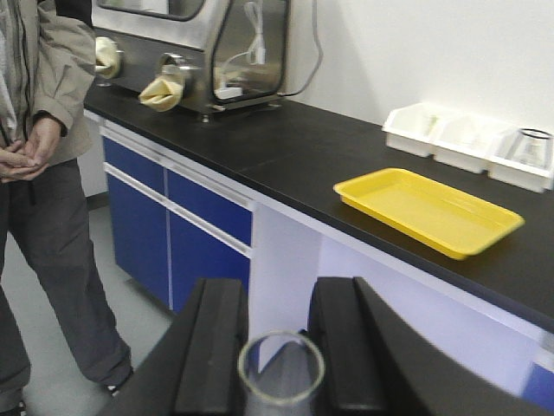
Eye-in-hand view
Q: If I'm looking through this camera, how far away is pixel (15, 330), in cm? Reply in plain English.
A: The distance between the lens and pixel (15, 330) is 117.5 cm.
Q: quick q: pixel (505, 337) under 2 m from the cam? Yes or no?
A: yes
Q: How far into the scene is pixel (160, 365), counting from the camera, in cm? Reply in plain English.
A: Along the camera's viewing axis, pixel (160, 365) is 8.5 cm out.
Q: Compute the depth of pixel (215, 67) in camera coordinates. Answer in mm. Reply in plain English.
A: The camera is separated from pixel (215, 67) by 1453 mm.
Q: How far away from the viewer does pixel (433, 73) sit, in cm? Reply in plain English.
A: Seen from the camera, pixel (433, 73) lies at a depth of 143.4 cm.
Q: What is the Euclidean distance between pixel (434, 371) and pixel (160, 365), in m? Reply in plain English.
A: Pixel (434, 371) and pixel (160, 365) are 0.052 m apart.
